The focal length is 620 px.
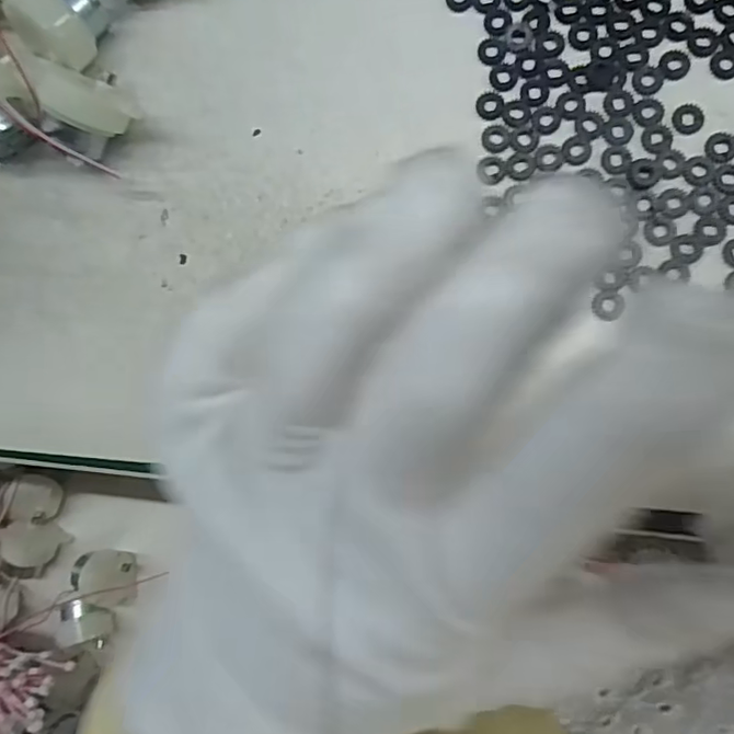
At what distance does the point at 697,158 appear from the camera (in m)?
0.209

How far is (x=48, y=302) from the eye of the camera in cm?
25.5

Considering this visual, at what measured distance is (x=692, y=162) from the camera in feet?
0.687

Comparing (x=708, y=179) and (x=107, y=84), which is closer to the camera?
(x=708, y=179)

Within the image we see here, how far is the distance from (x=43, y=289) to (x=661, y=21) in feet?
0.850

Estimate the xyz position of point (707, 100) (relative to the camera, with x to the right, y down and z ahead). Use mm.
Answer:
(120, -94, 209)

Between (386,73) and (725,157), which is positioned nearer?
(725,157)

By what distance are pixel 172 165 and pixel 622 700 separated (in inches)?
10.29

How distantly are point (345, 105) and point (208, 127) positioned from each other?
0.183 ft

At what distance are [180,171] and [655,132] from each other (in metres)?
0.180

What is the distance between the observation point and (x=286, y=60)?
237 mm

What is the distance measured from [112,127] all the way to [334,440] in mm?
186

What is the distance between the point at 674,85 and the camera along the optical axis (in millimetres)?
211

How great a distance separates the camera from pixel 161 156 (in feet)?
0.802

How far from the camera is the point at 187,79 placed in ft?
0.795

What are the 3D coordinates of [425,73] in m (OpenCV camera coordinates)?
(0.022, -0.111, 0.227)

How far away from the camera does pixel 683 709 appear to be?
0.695ft

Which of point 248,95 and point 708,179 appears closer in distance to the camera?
point 708,179

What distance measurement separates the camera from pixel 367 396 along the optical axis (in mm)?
111

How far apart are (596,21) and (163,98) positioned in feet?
0.552

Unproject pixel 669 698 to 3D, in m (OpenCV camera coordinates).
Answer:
(0.105, 0.114, 0.219)
